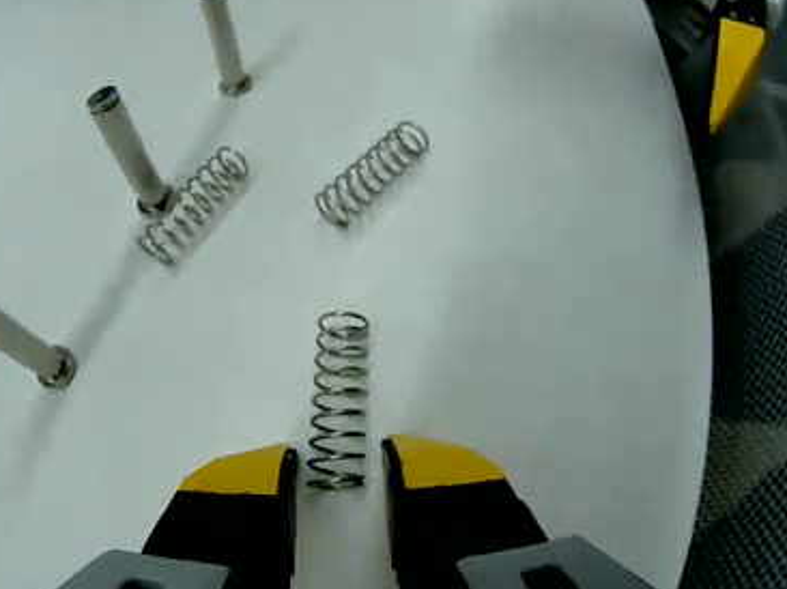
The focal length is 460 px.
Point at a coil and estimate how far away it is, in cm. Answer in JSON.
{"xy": [336, 465], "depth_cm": 12.1}
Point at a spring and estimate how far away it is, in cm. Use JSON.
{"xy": [353, 190], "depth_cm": 17.2}
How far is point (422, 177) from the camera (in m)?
0.181
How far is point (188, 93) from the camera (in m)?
0.226
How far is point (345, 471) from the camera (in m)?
0.119
